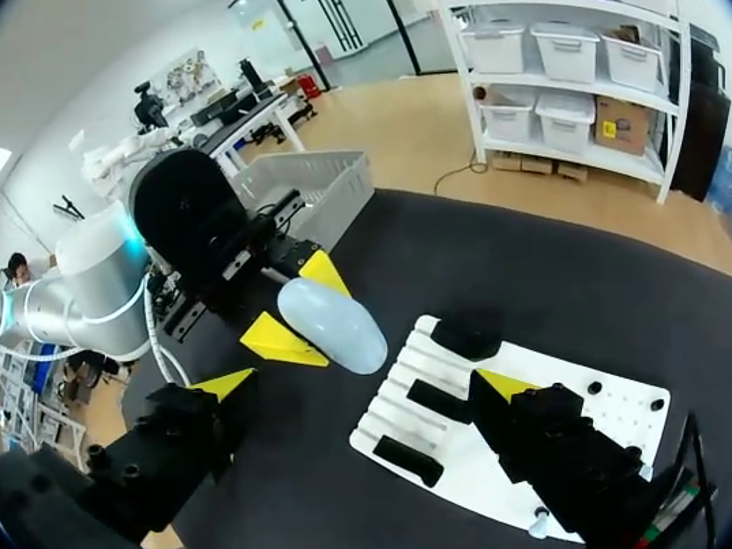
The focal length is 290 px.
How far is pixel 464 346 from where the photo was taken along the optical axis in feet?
0.79

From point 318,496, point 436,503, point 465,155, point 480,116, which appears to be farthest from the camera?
point 465,155

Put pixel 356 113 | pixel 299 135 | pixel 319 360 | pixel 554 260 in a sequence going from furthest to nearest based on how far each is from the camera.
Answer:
pixel 299 135, pixel 356 113, pixel 554 260, pixel 319 360

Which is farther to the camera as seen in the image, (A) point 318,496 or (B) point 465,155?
(B) point 465,155

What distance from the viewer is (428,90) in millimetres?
2514

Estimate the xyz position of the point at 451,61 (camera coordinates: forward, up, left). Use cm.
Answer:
(258.2, 248.5, -98.2)

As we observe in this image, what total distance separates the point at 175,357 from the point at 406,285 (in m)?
0.44

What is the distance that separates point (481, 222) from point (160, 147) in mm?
1785

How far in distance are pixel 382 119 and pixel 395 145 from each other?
0.62 meters

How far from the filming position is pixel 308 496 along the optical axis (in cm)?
23.2

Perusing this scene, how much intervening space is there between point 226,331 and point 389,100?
9.933 feet

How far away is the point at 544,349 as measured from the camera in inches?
9.28

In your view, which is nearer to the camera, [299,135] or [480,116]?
[480,116]

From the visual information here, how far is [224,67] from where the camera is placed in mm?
3181

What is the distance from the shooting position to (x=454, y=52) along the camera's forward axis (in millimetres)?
1035

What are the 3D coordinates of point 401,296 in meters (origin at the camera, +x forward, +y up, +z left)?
(0.338, -0.026, -0.042)

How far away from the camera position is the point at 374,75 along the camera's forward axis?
3.29 meters

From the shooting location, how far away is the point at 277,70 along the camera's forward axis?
3774 millimetres

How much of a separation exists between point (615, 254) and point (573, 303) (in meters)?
0.10

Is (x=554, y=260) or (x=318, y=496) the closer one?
(x=318, y=496)

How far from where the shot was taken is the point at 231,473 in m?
0.27

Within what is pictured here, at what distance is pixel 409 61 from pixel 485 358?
3820 mm

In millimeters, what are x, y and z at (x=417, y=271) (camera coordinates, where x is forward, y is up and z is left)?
(349, 3, -63)
